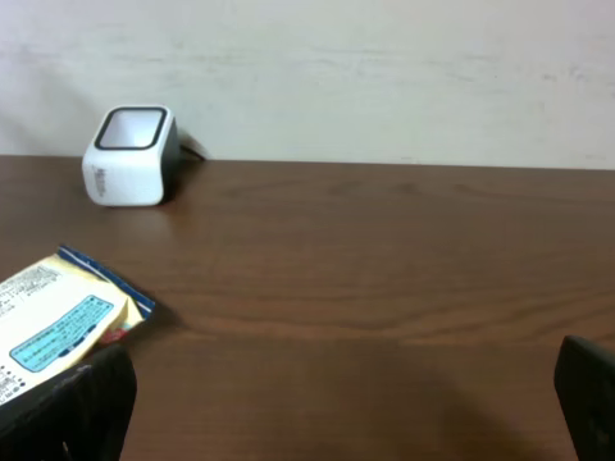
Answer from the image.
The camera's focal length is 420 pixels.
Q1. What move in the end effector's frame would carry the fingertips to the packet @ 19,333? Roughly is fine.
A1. It's 0.21 meters left, 0.10 meters down and 0.14 meters forward in the gripper's frame.

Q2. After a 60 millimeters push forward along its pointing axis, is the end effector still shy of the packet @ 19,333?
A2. yes

